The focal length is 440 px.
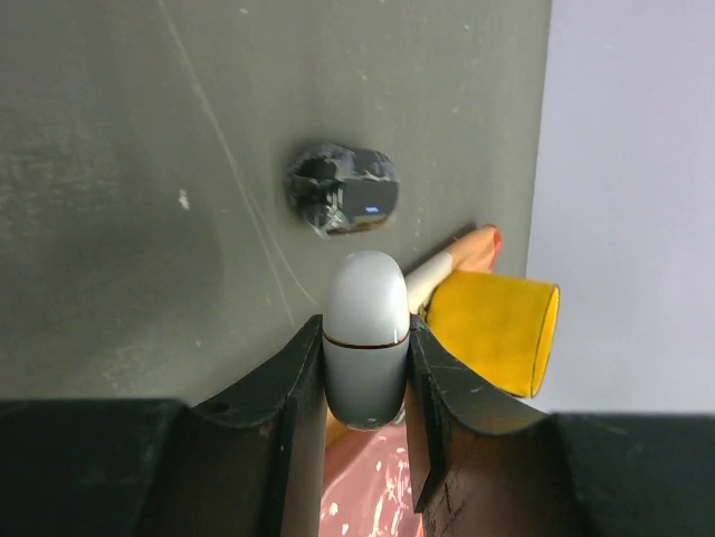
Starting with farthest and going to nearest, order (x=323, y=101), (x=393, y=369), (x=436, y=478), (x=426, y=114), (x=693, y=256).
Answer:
(x=693, y=256) → (x=426, y=114) → (x=323, y=101) → (x=393, y=369) → (x=436, y=478)

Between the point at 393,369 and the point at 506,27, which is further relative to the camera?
the point at 506,27

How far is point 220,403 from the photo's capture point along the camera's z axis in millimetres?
77

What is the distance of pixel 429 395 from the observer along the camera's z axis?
0.085 meters

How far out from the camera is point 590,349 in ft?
2.458

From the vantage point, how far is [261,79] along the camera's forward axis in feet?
0.542

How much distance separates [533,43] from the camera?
51.5cm

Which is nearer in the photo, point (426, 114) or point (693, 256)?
point (426, 114)

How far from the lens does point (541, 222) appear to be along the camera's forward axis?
71.8cm

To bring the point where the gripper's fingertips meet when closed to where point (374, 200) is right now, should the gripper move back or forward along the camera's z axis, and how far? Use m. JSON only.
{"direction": "forward", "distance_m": 0.054}

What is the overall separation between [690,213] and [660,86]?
17.9 cm

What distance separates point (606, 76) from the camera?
606mm

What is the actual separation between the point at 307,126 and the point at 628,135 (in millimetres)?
598

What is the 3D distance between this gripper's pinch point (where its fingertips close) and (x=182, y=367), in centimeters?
6.7

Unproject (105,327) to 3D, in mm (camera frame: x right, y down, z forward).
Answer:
(-77, 17, 128)

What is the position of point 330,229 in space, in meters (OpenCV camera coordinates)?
(-0.014, -0.017, 0.187)

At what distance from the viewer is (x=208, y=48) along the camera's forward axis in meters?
0.143

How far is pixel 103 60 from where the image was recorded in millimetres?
116

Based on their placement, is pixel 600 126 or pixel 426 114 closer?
pixel 426 114

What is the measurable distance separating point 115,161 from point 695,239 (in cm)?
73.4

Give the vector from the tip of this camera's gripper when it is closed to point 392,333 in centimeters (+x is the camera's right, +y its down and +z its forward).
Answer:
(0.6, -0.3, -4.2)

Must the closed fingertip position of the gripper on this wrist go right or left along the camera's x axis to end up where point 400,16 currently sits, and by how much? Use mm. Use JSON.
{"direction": "right", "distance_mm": 20}

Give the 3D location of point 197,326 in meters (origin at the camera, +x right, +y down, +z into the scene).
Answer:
(-0.060, 0.021, 0.157)

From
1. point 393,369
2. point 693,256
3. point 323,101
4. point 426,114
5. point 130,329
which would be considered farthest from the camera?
point 693,256

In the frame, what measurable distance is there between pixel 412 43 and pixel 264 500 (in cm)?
26.6

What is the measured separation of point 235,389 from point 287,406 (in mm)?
15

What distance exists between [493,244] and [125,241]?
1.108 ft
